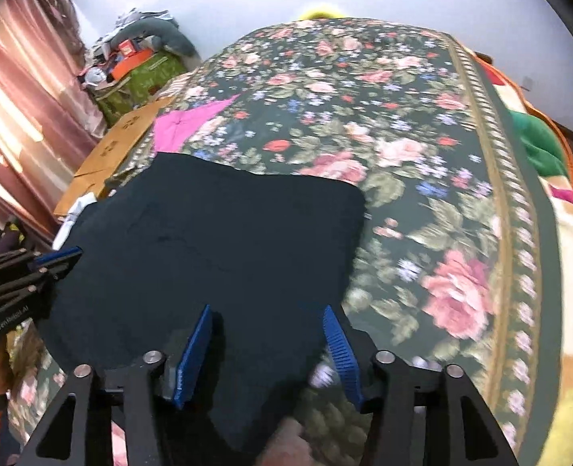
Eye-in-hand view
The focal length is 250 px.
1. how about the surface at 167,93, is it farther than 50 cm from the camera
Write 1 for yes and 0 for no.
1
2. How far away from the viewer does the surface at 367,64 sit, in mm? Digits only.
395
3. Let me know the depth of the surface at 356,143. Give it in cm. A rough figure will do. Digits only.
25
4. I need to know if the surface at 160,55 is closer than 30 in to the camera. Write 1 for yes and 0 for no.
0
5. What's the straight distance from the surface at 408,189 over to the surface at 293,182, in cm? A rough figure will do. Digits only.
10
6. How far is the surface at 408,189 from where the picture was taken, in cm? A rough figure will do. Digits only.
19
